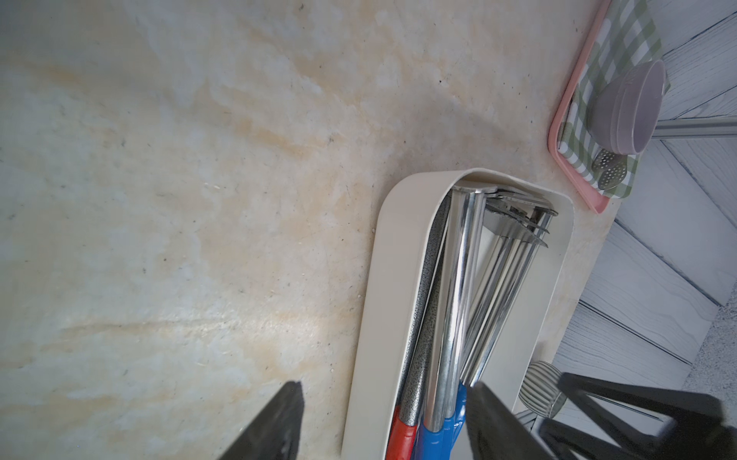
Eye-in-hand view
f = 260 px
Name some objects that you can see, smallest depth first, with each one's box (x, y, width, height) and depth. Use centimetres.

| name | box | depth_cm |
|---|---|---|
| light purple cup | [589, 60, 77, 95] | 36.0 |
| green checkered cloth | [558, 0, 104, 198] | 38.8 |

